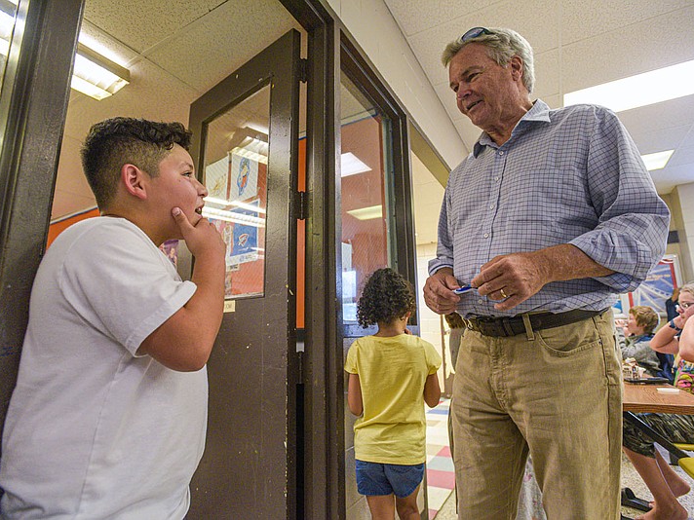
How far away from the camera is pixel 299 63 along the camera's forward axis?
1.72 meters

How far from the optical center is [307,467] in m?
1.42

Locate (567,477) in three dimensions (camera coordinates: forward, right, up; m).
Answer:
(0.88, 0.51, -0.50)

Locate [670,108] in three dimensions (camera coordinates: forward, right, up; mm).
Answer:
(3654, 3114, 1460)

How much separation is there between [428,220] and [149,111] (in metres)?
4.30

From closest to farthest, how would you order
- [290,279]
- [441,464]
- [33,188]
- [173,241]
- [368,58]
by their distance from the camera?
[33,188]
[290,279]
[368,58]
[173,241]
[441,464]

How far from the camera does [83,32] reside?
214cm

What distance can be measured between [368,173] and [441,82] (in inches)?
53.0

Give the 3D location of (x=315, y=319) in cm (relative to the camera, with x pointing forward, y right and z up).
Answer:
(148, -12, -23)

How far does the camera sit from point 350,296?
6.13 feet

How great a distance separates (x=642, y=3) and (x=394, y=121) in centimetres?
170

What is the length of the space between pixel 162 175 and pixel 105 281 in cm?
37

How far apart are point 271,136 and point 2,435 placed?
135 cm

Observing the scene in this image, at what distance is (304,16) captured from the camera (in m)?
1.64

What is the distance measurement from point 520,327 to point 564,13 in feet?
8.08

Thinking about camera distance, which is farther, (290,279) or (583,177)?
(290,279)

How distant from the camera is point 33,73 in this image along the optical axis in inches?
31.4

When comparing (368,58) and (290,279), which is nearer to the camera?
(290,279)

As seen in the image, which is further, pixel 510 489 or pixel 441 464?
pixel 441 464

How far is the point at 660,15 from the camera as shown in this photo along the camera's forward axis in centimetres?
247

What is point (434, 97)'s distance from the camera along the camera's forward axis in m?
3.25

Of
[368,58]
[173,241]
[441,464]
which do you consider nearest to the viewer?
[368,58]

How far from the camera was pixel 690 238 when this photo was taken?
5.36m
